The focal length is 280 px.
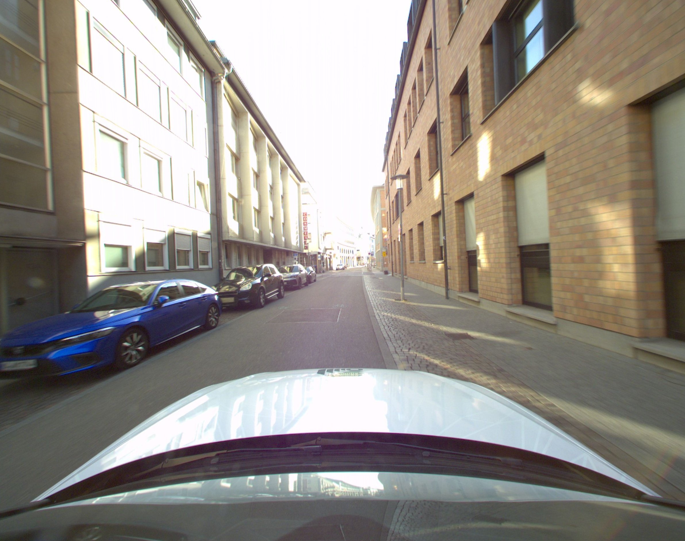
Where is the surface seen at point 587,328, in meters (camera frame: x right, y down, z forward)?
(4.02, 0.93, 4.73)

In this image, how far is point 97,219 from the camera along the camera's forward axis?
24.4 feet

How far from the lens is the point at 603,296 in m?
4.41

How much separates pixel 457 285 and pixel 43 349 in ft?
34.3

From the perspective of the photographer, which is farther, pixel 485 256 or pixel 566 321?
pixel 485 256

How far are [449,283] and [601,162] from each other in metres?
7.01

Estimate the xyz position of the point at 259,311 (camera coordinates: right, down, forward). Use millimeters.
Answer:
(-2906, 1395, 9629)

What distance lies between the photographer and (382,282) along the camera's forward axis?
2112 centimetres

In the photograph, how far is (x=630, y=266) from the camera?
3.98 m

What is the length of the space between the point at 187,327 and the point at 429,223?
10875 mm

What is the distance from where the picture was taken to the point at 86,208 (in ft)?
23.2

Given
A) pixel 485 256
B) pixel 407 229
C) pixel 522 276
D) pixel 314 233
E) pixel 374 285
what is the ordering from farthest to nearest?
pixel 314 233 → pixel 407 229 → pixel 374 285 → pixel 485 256 → pixel 522 276

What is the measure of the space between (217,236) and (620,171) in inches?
568

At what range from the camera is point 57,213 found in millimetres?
7009

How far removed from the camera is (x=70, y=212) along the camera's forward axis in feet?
23.1

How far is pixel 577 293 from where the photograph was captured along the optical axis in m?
4.88

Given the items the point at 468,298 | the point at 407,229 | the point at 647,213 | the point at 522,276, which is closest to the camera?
the point at 647,213

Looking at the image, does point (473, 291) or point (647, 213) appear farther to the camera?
point (473, 291)

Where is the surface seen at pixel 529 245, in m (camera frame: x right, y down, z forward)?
(4.52, -0.61, 6.85)

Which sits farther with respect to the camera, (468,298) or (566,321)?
(468,298)

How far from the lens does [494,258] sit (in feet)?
24.4

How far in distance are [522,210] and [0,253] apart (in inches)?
464

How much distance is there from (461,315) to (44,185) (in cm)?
1149
